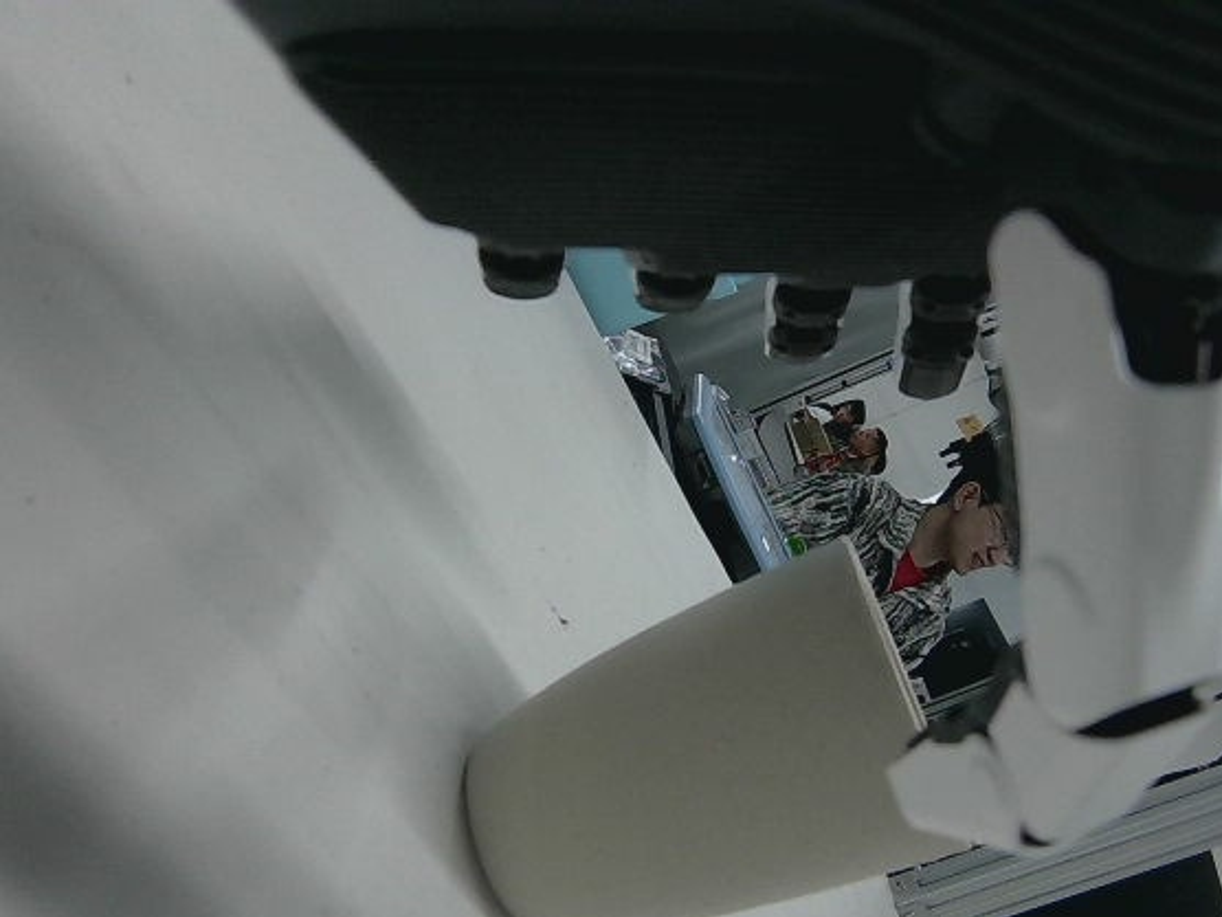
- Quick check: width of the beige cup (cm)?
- 6.1 centimeters.
